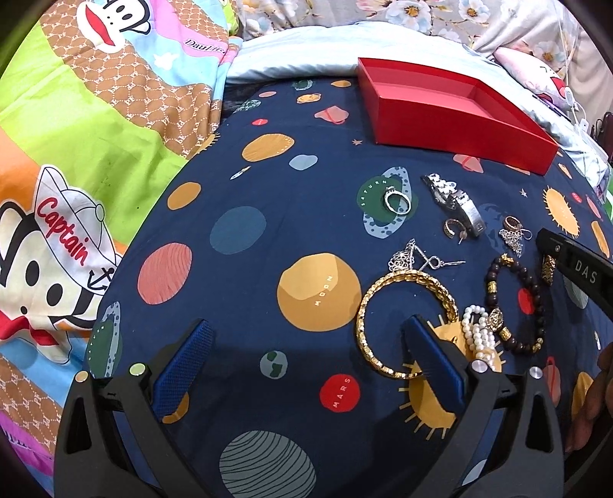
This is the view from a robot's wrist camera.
Question: Guess how far the point at (298, 339) is from the lens. (Unit: centimeters)
Answer: 11.2

Question: Is there a red box in view?
Answer: yep

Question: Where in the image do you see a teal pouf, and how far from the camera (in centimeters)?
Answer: not found

Question: delta depth the point at (284, 157) vs the point at (380, 233) (centimeters)?
Answer: 5.6

